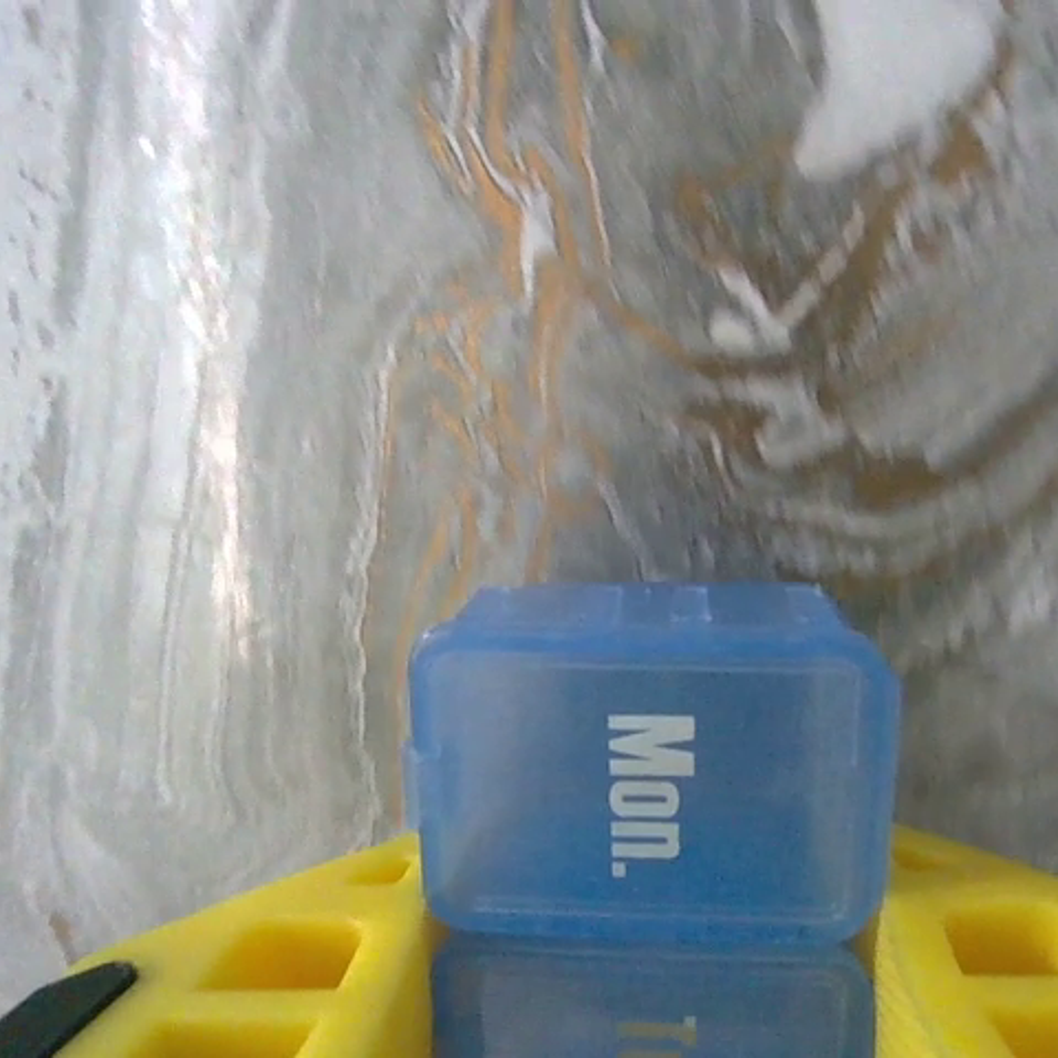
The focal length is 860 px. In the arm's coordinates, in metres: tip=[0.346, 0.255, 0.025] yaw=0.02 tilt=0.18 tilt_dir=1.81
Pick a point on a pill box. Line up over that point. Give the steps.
Pill box: at (651, 761)
Spot straight below the gripper: (638, 855)
Gap right in the picture ≈ 0.001 m
Gap up in the picture ≈ 0.024 m
Picture right, in the arm's axes = (cos(yaw), sin(yaw)) = (cos(0.02), sin(0.02)) = (1.000, 0.020)
Picture up, in the arm's axes = (-sin(yaw), cos(yaw)) = (-0.020, 1.000)
Move = gap right × picture right + gap up × picture up = 0.001 × (1.000, 0.020) + 0.024 × (-0.020, 1.000) = (0.001, 0.024) m
Target = tip + move = (0.346, 0.255) + (0.001, 0.024) = (0.347, 0.279) m
Length of the move = √(0.001² + 0.024²) = 0.024 m
Lined up before moving (within 0.02 m)? 0.024 ≥ 0.02, so no
